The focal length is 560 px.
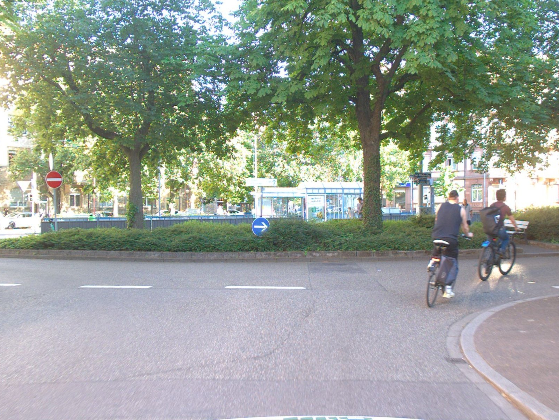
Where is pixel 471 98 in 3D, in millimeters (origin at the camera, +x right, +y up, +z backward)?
(6166, 3413, -17948)

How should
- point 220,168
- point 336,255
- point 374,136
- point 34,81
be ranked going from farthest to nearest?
point 220,168, point 34,81, point 374,136, point 336,255

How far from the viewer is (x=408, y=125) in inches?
824

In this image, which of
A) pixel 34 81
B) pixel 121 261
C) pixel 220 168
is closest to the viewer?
pixel 121 261

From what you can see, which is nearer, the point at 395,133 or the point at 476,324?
the point at 476,324

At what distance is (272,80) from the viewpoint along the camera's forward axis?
17306mm

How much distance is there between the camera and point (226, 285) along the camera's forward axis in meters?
11.1

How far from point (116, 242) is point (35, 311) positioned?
32.4 feet

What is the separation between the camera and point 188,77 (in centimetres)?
1834

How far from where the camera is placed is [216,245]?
1770 cm

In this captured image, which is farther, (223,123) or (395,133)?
(223,123)

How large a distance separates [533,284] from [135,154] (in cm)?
1494

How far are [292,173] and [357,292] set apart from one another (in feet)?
143

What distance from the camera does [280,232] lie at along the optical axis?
17406 millimetres

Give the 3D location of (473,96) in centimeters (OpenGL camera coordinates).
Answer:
(736, 411, -2112)

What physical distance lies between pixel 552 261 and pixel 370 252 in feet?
16.4

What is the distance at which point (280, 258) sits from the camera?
16.9m

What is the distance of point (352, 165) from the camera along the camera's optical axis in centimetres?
5458

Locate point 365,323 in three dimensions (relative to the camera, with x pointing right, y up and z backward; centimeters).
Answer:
(111, -140, -726)

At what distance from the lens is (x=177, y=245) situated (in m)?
18.0

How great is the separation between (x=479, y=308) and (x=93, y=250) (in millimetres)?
14384

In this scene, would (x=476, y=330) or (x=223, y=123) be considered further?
(x=223, y=123)

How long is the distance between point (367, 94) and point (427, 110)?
350 centimetres
